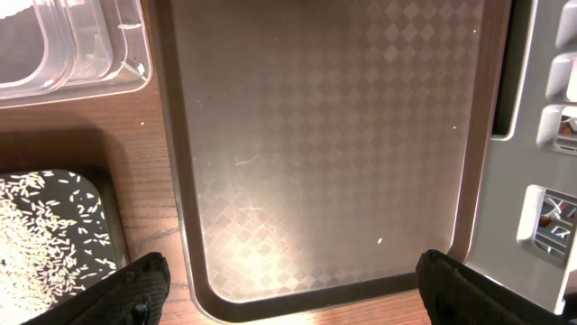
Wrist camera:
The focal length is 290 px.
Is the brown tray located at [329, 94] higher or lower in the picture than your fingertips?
The brown tray located at [329, 94] is higher in the picture.

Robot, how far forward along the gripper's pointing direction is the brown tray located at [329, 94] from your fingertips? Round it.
7 inches ahead.

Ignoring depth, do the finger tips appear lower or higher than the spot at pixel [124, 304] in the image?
In the image, the finger tips appear higher than the spot at pixel [124, 304].

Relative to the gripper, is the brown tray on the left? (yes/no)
No

